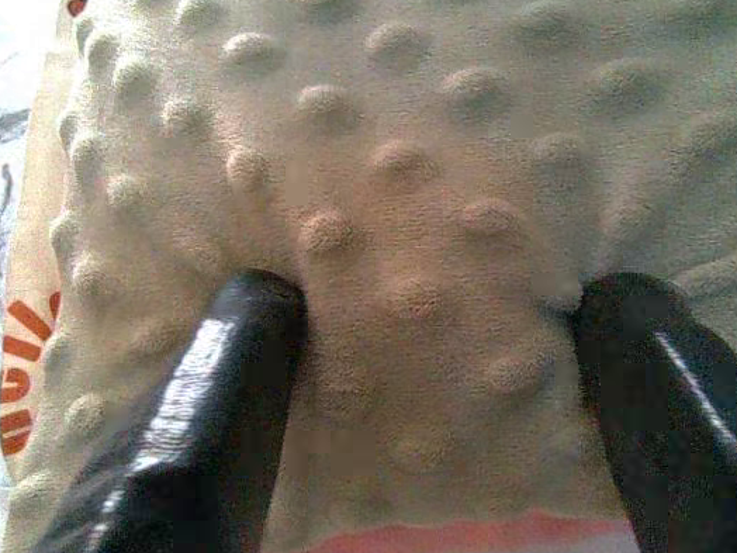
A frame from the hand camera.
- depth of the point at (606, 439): 8 cm
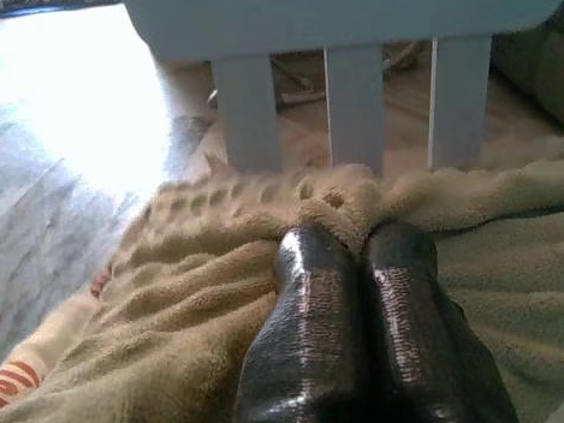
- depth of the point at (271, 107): 39 cm
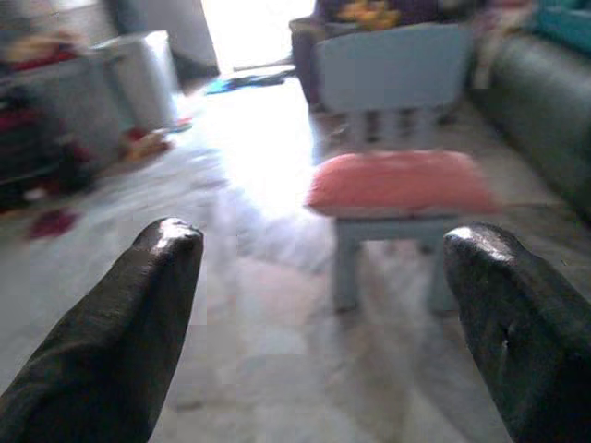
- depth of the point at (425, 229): 86 cm
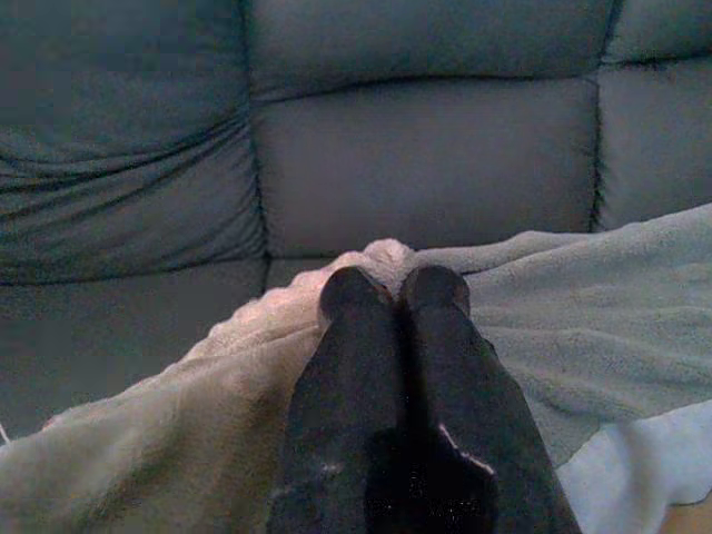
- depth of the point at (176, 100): 63 cm
